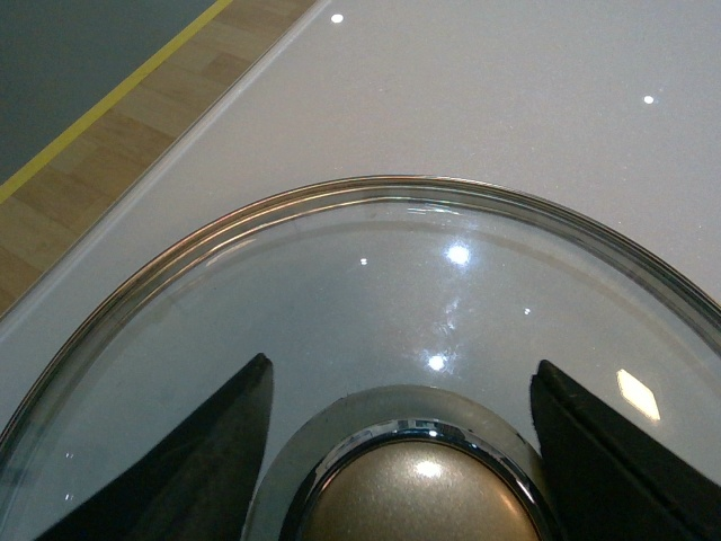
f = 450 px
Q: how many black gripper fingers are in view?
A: There are two.
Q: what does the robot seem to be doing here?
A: grasping a lid by its knob
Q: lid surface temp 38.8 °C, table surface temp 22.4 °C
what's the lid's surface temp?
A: 38.8 °C
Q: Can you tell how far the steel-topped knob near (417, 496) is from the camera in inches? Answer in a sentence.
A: It's roughly 2.7 inches from the lens.
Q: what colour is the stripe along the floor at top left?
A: yellow
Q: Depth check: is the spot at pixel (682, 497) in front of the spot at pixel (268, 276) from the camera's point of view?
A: yes
